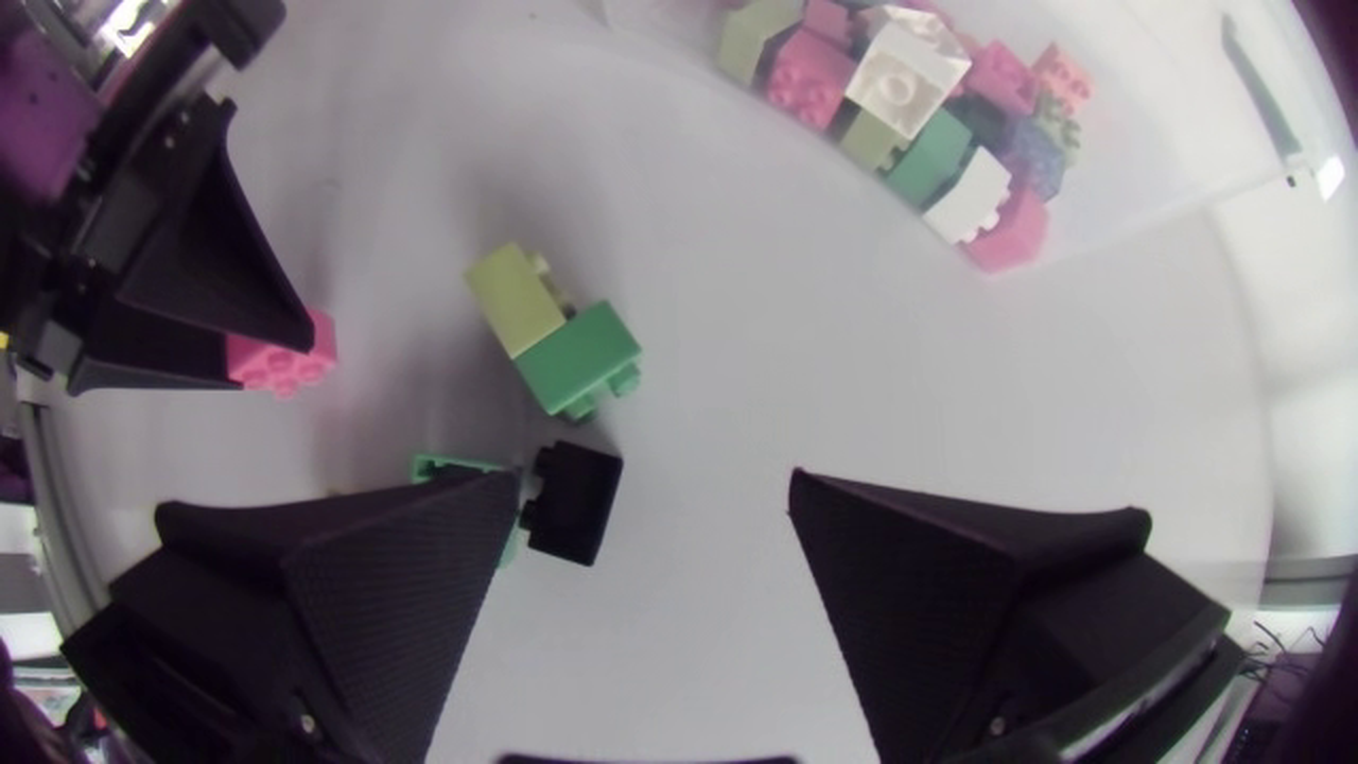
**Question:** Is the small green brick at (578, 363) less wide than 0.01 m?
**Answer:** no

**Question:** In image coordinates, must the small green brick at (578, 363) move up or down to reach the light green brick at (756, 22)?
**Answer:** up

